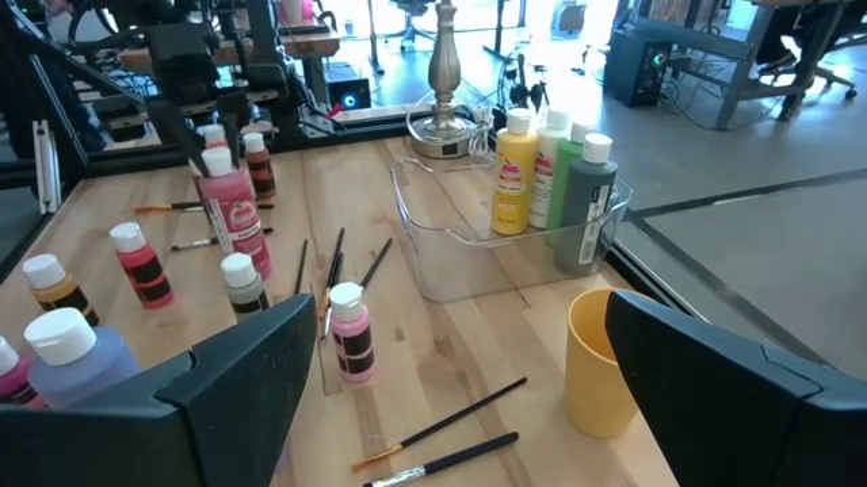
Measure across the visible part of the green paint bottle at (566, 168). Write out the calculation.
Actual span ≈ 13.0 cm
Edge pixels: (547, 221), (583, 122)
Span in the image = √((583 − 547)² + (221 − 122)²) = 105 px
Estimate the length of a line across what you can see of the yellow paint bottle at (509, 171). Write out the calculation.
Actual span ≈ 4.5 cm
Edge pixels: (496, 170), (533, 173)
Span in the image = √((533 − 496)² + (173 − 170)²) = 37 px
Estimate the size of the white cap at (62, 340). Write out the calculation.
Actual span ≈ 3.1 cm
Edge pixels: (45, 314), (75, 359)
Span in the image = √((75 − 45)² + (359 − 314)²) = 54 px
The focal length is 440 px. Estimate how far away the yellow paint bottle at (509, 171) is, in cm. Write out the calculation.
Distance from the camera = focal length × actual span ÷ span in the image = 440 × 4.5 ÷ 37 = 53.5 cm
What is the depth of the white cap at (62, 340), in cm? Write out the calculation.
Distance from the camera = focal length × actual span ÷ span in the image = 440 × 3.1 ÷ 54 = 25.3 cm
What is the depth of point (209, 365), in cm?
6.8
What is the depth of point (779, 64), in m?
3.174
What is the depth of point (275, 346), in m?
0.084
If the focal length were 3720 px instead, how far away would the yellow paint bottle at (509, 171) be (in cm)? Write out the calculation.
Distance from the camera = focal length × actual span ÷ span in the image = 3720 × 4.5 ÷ 37 = 452.4 cm
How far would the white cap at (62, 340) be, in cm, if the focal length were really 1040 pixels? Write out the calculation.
Distance from the camera = focal length × actual span ÷ span in the image = 1040 × 3.1 ÷ 54 = 59.7 cm
